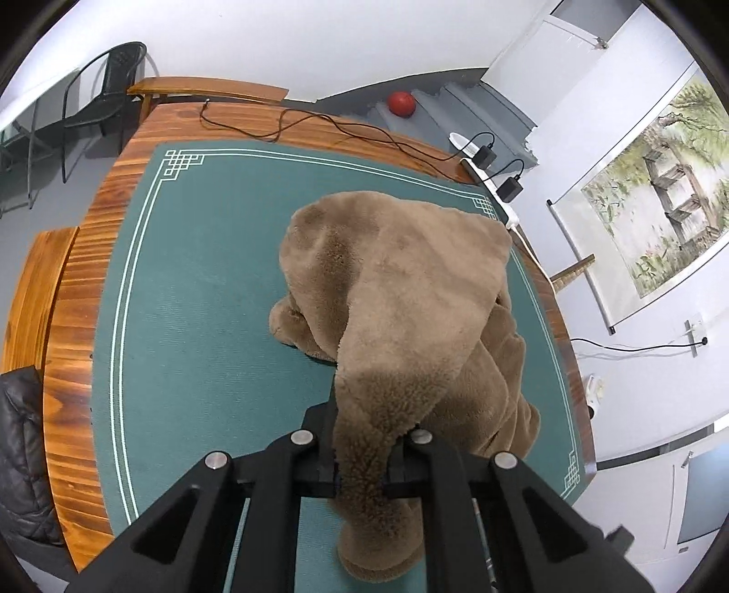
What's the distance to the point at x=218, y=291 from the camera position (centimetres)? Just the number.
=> 28
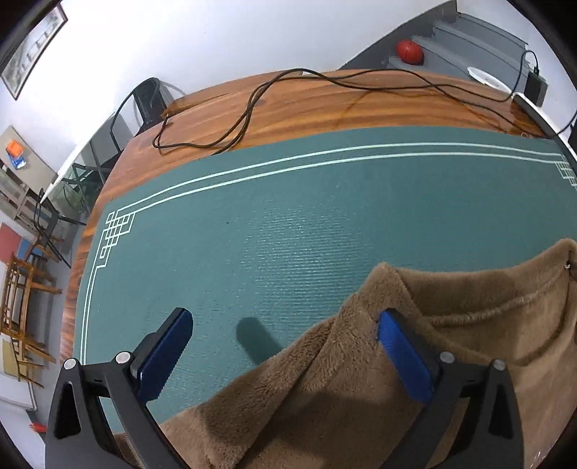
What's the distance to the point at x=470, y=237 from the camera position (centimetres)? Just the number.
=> 12
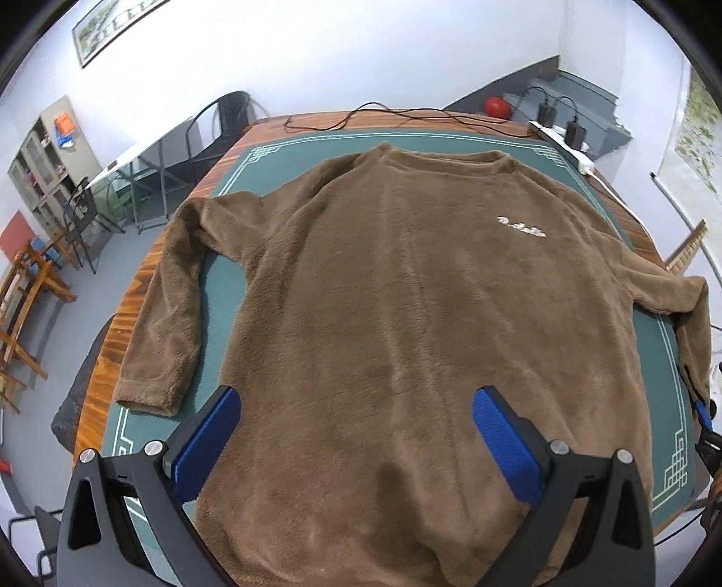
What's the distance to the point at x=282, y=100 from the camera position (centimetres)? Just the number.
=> 156
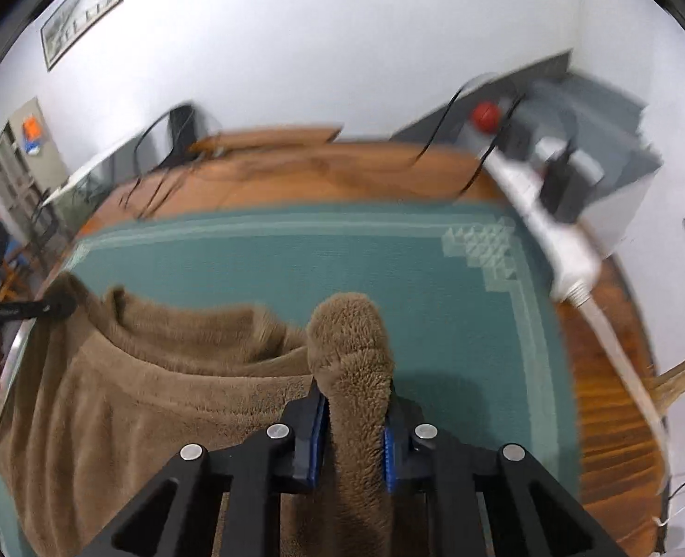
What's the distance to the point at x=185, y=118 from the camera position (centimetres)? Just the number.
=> 150
